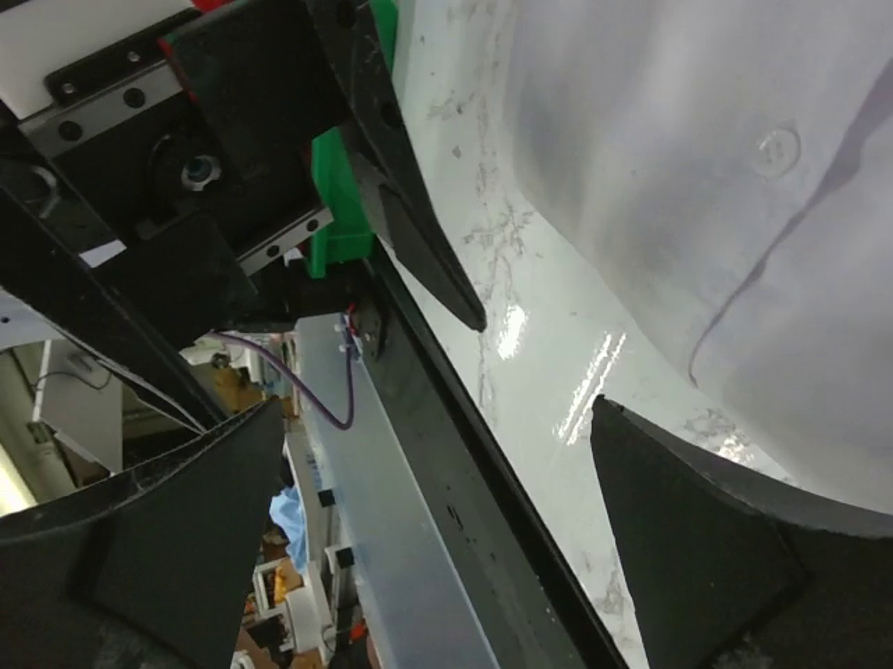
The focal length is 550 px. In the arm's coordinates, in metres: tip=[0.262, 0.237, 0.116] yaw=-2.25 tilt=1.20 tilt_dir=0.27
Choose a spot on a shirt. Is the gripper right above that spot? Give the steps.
Shirt: pixel (726, 181)
Spot straight below the gripper: (709, 354)
Offset right in the image: about 0.000 m
Offset up in the image: about 0.059 m
Image right, in the arm's axes = (cos(yaw), sin(yaw)) = (cos(-2.25), sin(-2.25)) = (-0.628, -0.778)
Image up, in the arm's axes = (-sin(yaw), cos(yaw)) = (0.778, -0.628)
Move = offset right * image right + offset up * image up = 0.000 * (-0.628, -0.778) + 0.059 * (0.778, -0.628) = (0.046, -0.037) m
New position = tip + move = (0.262, 0.237) + (0.046, -0.037) = (0.308, 0.200) m
Distance to move = sqrt(0.046^2 + (-0.037)^2) = 0.059 m
Lined up (within 0.02 m)? 0.059 >= 0.02, so no
